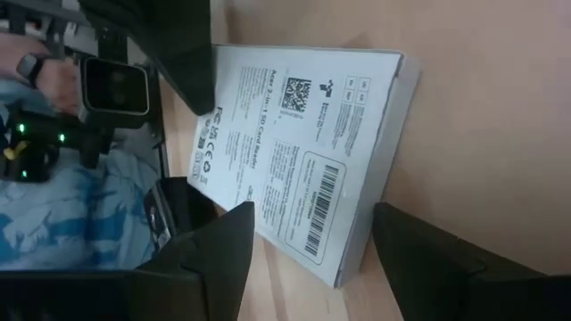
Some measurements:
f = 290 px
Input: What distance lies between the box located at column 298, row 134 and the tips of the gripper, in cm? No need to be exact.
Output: roughly 3 centimeters
